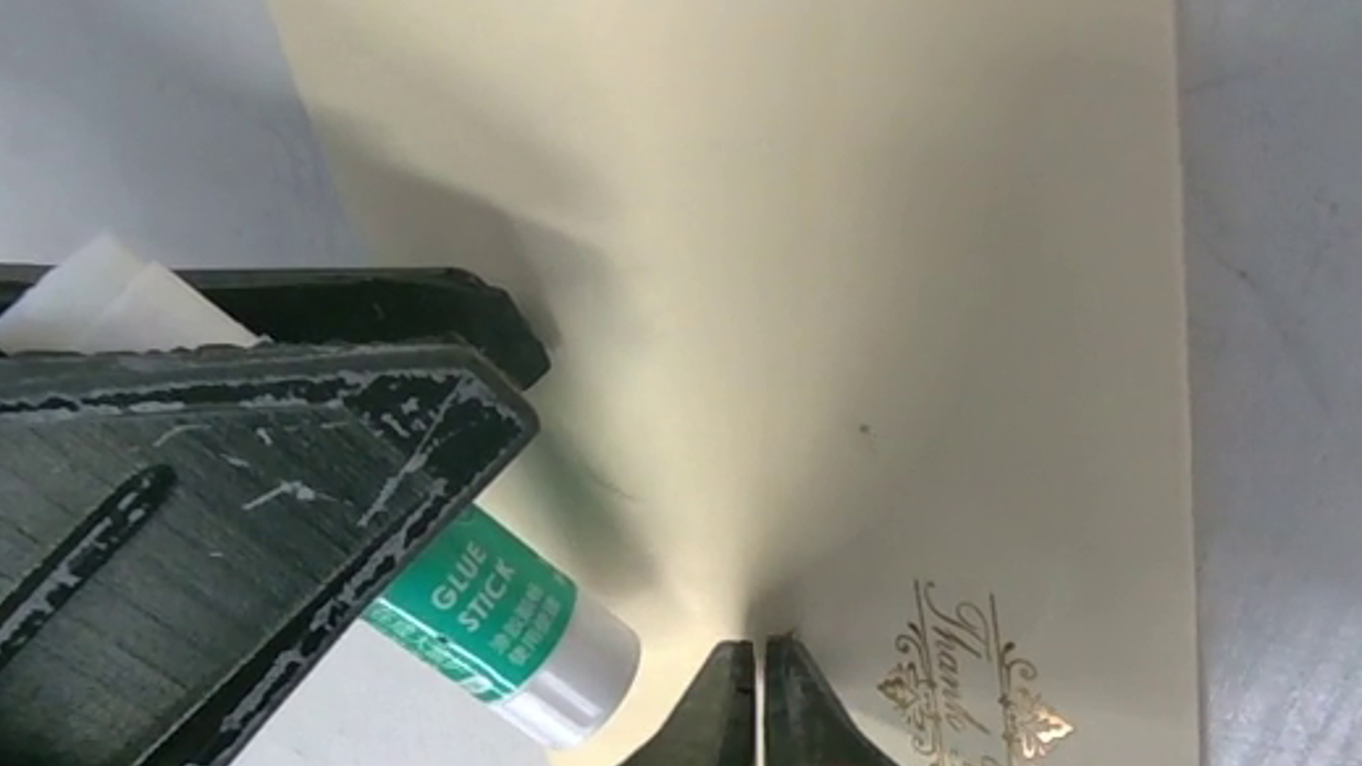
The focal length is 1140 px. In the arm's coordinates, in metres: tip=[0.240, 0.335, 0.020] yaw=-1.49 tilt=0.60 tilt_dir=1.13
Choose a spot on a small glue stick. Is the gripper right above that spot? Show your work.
Small glue stick: at (478, 609)
Spot straight below the gripper: (782, 637)
Gap right in the picture ≈ -0.027 m
Gap up in the picture ≈ 0.012 m
Picture right, in the arm's axes = (cos(yaw), sin(yaw)) = (cos(-1.49), sin(-1.49)) = (0.081, -0.997)
Picture up, in the arm's axes = (-sin(yaw), cos(yaw)) = (0.997, 0.081)
Move = gap right × picture right + gap up × picture up = -0.027 × (0.081, -0.997) + 0.012 × (0.997, 0.081) = (0.010, 0.028) m
Target = tip + move = (0.240, 0.335) + (0.010, 0.028) = (0.250, 0.363) m
Distance to move = √(0.010² + 0.028²) = 0.030 m
Lined up (within 0.02 m)? 0.030 ≥ 0.02, so no
